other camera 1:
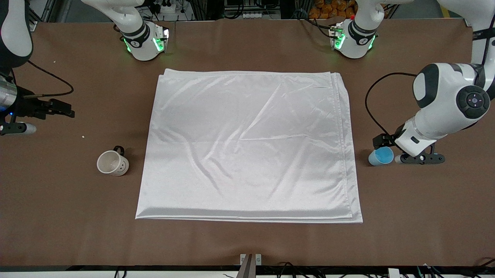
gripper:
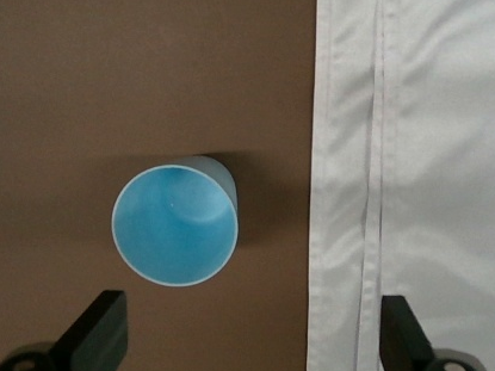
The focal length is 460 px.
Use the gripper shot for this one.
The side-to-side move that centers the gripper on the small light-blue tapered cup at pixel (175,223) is 7 centimeters to the left.
